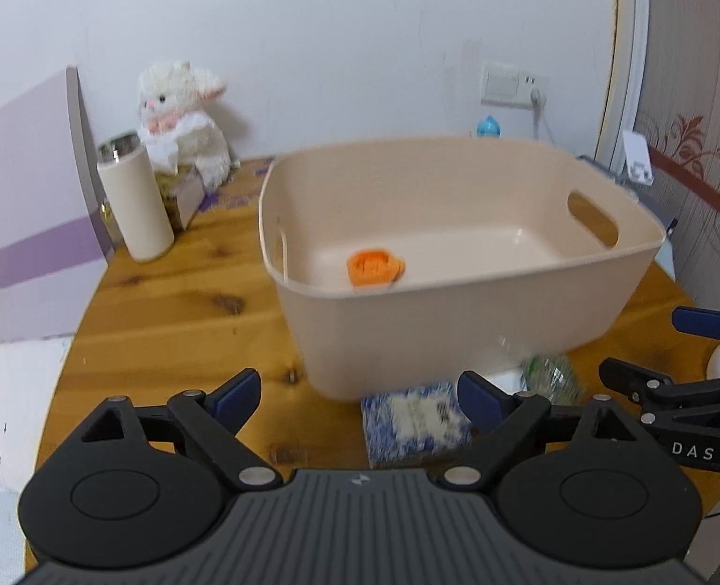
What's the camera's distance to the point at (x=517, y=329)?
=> 19.4 centimetres.
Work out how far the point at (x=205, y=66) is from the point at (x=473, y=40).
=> 50.1 centimetres.
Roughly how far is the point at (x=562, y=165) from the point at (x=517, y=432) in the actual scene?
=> 33.5 centimetres.
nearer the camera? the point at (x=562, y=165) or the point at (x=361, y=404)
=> The point at (x=361, y=404).
